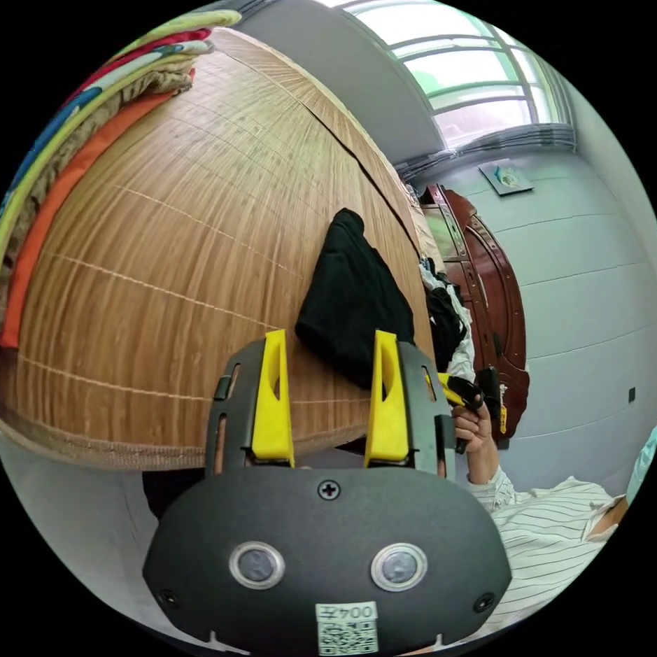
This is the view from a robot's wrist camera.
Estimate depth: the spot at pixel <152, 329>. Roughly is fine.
I'd estimate 5 in.
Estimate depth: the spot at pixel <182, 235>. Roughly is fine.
I'd estimate 6 in.
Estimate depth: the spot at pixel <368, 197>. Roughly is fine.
I'd estimate 24 in.
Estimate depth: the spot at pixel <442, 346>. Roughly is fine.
I'd estimate 36 in.
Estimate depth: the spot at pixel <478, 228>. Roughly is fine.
I'd estimate 61 in.
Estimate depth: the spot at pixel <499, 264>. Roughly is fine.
I'd estimate 54 in.
